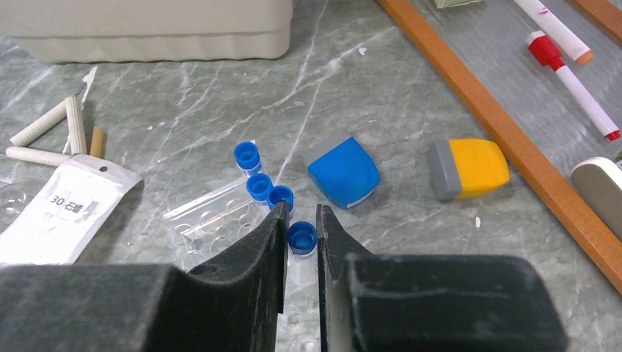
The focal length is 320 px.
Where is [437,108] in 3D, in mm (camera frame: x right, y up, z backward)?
(108, 59, -283)

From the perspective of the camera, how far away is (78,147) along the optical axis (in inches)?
10.19

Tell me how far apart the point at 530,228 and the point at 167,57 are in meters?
0.340

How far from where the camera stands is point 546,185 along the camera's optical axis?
227 millimetres

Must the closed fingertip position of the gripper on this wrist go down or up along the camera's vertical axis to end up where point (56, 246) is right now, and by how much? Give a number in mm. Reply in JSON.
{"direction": "down", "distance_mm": 31}

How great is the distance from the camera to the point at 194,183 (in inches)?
10.02

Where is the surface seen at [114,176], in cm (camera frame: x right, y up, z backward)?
(-15.8, -0.2, -24.8)

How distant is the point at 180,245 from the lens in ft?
0.768

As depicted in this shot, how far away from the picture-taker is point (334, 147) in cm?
24.1

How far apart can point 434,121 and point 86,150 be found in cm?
29.7

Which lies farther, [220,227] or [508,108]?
[508,108]

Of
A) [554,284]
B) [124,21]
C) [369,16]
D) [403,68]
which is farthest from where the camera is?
[369,16]

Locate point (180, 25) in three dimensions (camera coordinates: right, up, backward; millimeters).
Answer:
(-111, 121, -256)

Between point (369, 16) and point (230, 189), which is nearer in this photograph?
point (230, 189)

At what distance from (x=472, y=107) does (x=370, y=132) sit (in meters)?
0.085

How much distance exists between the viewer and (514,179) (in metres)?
0.254

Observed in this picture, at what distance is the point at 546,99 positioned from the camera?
0.275 m

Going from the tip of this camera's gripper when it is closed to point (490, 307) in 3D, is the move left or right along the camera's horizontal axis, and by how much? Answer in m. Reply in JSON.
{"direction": "right", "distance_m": 0.023}

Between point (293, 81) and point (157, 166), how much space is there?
14.0 centimetres

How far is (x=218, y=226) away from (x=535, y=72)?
12.16 inches

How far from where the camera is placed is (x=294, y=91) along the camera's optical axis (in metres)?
0.291

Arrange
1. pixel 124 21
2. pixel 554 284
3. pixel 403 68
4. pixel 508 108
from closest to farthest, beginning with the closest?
pixel 554 284, pixel 124 21, pixel 508 108, pixel 403 68

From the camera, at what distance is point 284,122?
0.277 m

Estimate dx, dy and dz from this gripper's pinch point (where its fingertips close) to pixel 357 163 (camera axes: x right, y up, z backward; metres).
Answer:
(0.036, 0.027, -0.088)

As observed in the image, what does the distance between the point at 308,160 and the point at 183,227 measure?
4.22 inches

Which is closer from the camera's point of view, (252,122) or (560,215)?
(560,215)

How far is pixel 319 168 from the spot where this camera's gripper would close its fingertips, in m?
0.090
